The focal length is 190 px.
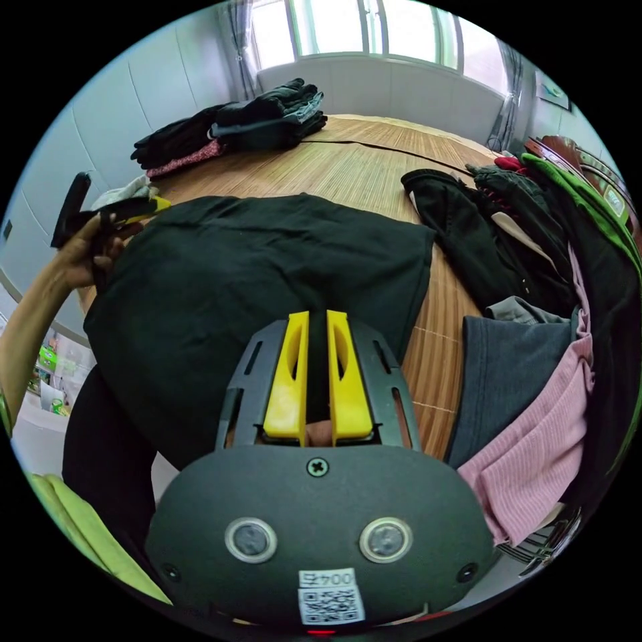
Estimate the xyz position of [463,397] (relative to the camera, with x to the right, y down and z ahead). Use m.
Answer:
(0.134, 0.066, 0.141)

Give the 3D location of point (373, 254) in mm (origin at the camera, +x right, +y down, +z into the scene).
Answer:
(58, -84, 200)

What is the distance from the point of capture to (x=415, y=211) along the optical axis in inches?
10.54

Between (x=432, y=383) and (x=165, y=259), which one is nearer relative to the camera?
(x=432, y=383)

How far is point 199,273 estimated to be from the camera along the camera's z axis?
215mm

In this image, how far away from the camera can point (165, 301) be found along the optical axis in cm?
20.2

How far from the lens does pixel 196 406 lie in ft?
0.51

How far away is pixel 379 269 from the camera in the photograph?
19.1 cm

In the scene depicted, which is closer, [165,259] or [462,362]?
[462,362]

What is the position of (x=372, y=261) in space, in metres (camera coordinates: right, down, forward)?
(0.055, -0.073, 0.196)

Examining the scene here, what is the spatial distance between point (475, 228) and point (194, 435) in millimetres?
481

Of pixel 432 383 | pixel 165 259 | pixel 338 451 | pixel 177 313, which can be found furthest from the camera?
pixel 165 259

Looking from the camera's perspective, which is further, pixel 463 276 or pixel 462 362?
pixel 463 276

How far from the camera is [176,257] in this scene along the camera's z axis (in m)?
0.24

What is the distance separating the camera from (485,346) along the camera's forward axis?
0.494ft

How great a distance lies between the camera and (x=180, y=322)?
0.19 metres

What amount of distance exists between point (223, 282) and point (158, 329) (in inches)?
4.22

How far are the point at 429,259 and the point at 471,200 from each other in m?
0.23

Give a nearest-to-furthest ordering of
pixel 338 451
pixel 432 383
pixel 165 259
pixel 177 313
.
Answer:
1. pixel 338 451
2. pixel 432 383
3. pixel 177 313
4. pixel 165 259

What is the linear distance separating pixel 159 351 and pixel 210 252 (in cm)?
15.3

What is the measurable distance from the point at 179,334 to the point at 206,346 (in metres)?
0.04

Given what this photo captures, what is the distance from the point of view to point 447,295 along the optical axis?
0.652ft

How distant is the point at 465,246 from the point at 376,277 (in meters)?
0.16
